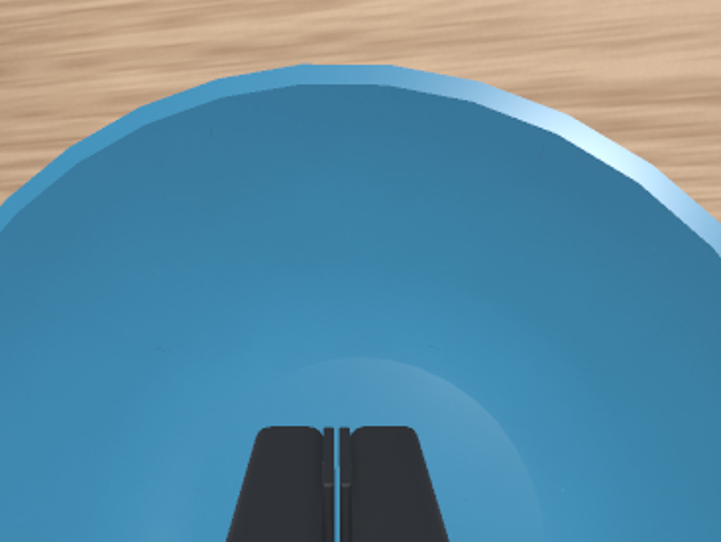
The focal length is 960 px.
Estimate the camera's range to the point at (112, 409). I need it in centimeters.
17.7 cm from the camera.
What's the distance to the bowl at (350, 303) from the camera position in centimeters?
The camera is 17.5 cm from the bowl at (350, 303).
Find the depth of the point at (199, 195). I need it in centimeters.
Somewhere near 16.2 cm.
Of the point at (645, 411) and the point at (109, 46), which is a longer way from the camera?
The farther one is the point at (109, 46).
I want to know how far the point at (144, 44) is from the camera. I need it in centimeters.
It's 19.4 cm away.
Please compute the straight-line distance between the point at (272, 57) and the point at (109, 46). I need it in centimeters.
That's roughly 3.6 cm.
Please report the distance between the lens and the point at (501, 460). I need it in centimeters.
I'd say 16.9 cm.
